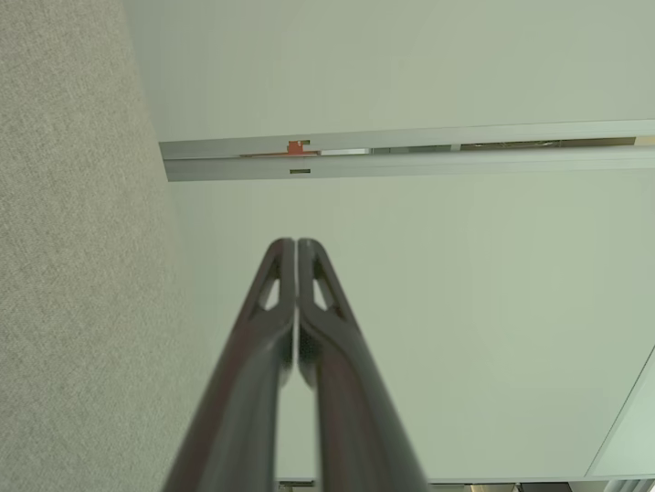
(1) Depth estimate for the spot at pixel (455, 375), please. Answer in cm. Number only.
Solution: 100.9
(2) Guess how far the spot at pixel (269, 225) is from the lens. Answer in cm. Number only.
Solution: 79.8
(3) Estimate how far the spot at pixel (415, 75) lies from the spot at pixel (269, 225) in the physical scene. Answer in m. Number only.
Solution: 0.346
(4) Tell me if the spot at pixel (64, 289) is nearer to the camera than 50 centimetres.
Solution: Yes.
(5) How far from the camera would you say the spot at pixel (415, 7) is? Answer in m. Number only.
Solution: 0.609
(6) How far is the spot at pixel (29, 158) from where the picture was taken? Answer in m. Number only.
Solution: 0.200
